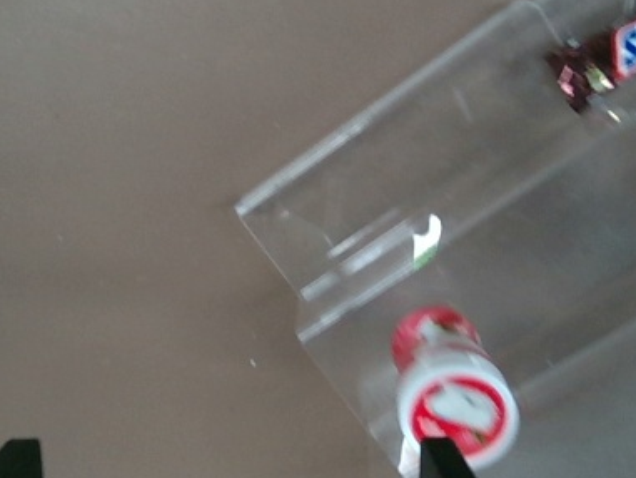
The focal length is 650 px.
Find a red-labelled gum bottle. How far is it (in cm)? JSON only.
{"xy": [454, 390], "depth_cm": 30.1}
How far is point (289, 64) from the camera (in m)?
0.441
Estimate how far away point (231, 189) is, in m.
0.465
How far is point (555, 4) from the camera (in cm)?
41.3
